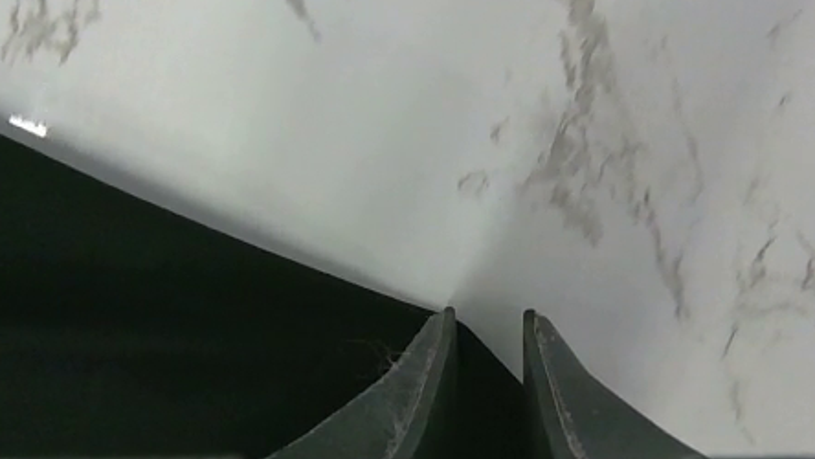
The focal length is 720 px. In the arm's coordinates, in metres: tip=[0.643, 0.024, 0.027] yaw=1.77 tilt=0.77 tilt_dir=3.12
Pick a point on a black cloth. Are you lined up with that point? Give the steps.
Black cloth: pixel (100, 305)
Where the gripper would land if it went straight down: (482, 323)
Offset right in the picture: about -0.075 m
Offset up in the picture: about 0.009 m
Picture right, in the arm's axes = (cos(yaw), sin(yaw)) = (cos(1.77), sin(1.77)) = (-0.198, 0.980)
Picture up, in the arm's axes = (-sin(yaw), cos(yaw)) = (-0.980, -0.198)
Move = offset right * picture right + offset up * picture up = -0.075 * (-0.198, 0.980) + 0.009 * (-0.980, -0.198) = (0.006, -0.075) m
Target = tip + move = (0.643, 0.024) + (0.006, -0.075) = (0.649, -0.051) m
Distance to move = sqrt(0.006^2 + (-0.075)^2) = 0.075 m
Lined up (within 0.02 m)? 0.075 >= 0.02, so no
